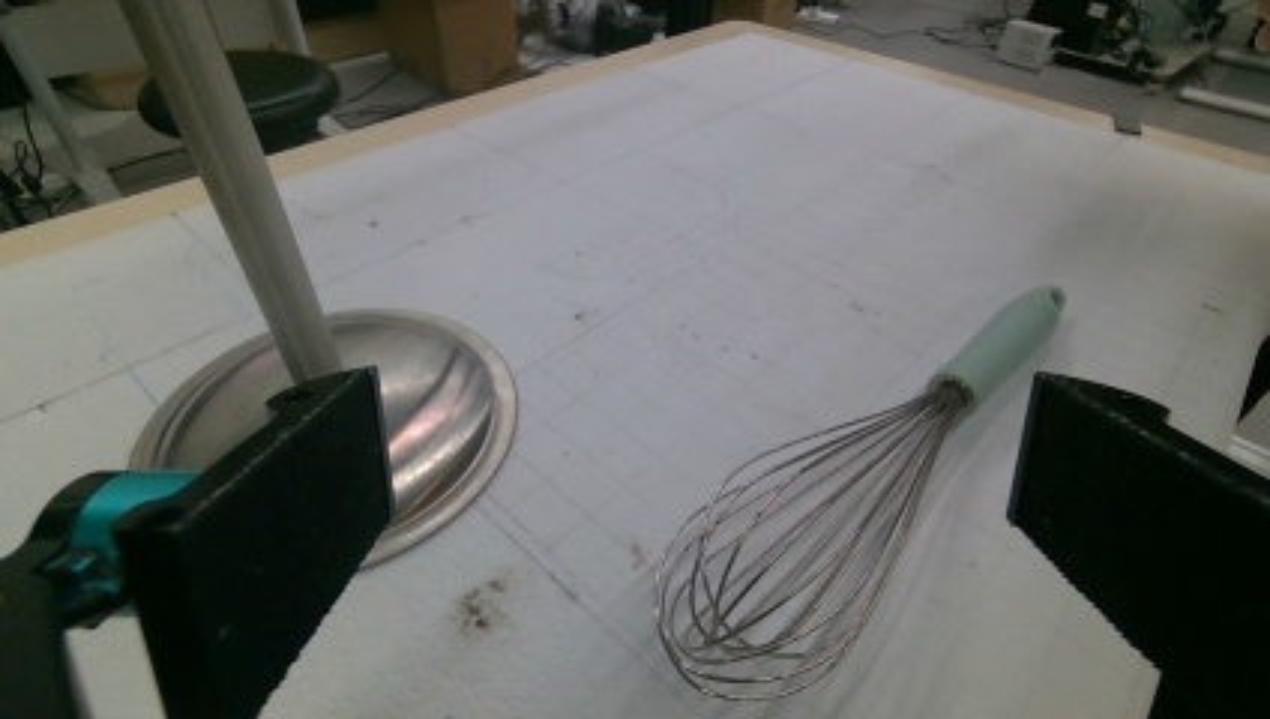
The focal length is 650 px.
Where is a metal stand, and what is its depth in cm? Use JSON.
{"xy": [447, 384], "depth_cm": 28.0}
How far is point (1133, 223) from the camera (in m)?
0.427
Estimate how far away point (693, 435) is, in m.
0.272
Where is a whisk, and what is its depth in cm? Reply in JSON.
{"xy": [777, 561], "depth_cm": 22.9}
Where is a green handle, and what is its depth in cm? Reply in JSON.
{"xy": [1019, 325], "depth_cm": 30.1}
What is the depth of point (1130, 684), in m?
0.202
